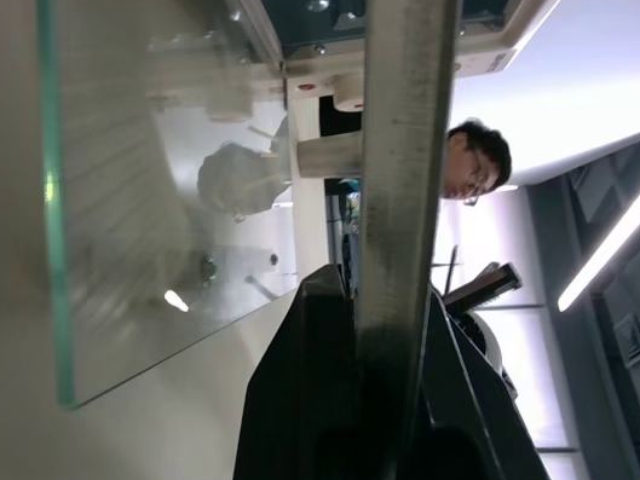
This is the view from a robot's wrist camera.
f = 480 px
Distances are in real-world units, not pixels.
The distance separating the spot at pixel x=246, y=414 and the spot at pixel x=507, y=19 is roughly 32 cm.
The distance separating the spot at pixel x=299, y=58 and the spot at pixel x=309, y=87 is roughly 4 cm.
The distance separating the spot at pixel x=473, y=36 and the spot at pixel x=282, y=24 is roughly 13 cm.
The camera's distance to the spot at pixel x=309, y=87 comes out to 39 cm.
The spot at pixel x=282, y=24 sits 33 cm from the camera.
